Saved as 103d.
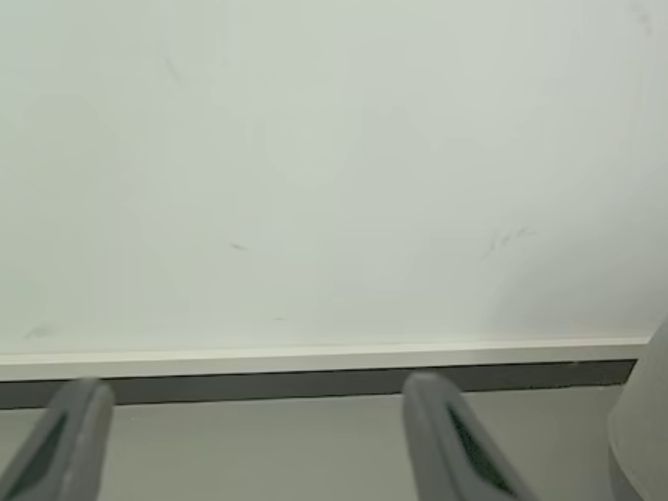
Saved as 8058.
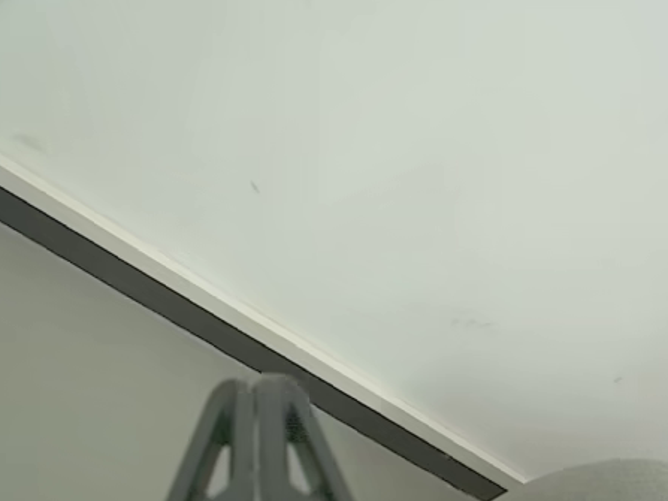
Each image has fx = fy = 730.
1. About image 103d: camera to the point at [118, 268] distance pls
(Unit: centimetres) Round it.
72 cm or so.
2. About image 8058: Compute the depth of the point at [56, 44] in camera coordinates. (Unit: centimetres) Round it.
64 cm, roughly.
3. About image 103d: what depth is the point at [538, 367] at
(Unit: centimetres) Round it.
About 93 cm from the camera.
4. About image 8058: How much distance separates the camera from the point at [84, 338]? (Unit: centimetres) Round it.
The camera is 72 cm from the point at [84, 338].
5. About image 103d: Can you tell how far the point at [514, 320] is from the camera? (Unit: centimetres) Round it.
Close to 89 cm.
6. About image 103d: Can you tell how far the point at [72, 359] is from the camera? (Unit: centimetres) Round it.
75 cm from the camera.
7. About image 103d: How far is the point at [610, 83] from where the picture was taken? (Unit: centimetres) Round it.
About 77 cm.
